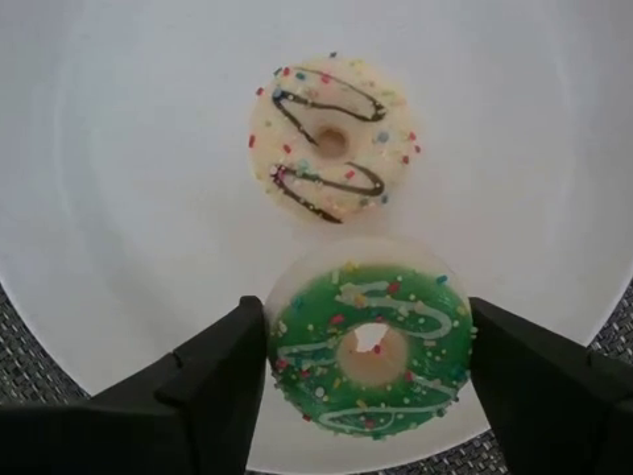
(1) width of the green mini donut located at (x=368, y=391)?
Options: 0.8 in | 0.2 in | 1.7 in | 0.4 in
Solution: 1.7 in
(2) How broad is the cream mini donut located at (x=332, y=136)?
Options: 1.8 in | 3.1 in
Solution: 1.8 in
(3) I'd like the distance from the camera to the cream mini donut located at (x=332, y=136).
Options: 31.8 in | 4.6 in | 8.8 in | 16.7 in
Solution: 4.6 in
